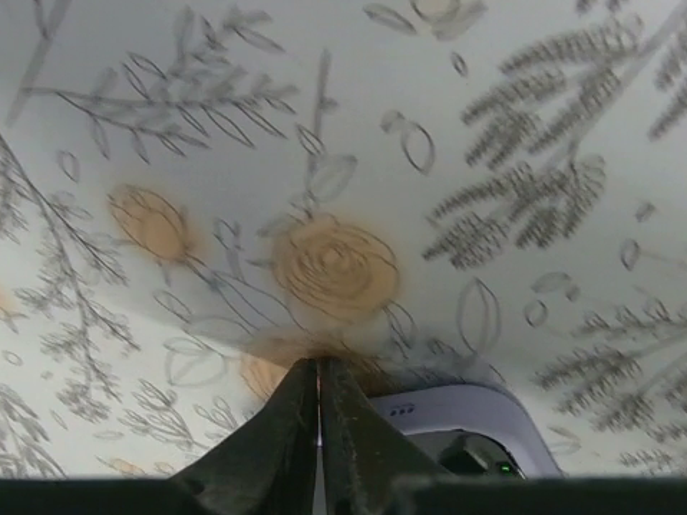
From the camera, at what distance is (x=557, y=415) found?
0.455 ft

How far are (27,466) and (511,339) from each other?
21.0cm

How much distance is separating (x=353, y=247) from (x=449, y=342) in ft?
0.101

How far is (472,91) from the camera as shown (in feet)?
0.307

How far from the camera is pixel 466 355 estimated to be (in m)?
0.133

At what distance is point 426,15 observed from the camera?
0.289 ft

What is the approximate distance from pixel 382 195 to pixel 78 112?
5.8cm

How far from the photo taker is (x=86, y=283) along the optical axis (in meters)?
0.147

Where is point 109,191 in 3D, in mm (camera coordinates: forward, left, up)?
(125, 47, 13)

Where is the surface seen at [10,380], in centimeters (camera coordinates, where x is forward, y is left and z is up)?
(19.3, 10.7, -4.0)

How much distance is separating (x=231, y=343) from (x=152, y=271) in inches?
1.04

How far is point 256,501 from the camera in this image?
6.5cm

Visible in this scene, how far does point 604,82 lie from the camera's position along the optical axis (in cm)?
8.8

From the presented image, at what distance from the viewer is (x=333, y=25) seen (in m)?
0.092

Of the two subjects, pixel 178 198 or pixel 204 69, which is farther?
pixel 178 198

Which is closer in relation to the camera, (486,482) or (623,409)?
(486,482)

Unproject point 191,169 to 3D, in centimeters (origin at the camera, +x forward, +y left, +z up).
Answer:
(11.6, 2.8, 1.6)

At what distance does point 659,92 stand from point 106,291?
0.121m

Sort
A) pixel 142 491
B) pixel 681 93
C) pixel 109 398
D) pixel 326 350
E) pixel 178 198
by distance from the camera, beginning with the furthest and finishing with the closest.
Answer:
pixel 109 398
pixel 326 350
pixel 178 198
pixel 681 93
pixel 142 491

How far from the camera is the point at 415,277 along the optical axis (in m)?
0.121

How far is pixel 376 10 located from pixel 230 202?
0.047 metres

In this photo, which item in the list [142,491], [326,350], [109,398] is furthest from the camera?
[109,398]

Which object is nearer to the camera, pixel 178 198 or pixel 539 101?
pixel 539 101
